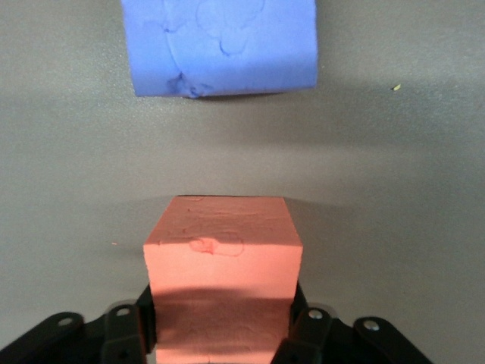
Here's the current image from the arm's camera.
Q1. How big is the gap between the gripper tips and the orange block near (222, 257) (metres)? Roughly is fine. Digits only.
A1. 0.06

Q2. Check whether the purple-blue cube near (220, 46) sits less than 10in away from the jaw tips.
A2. yes

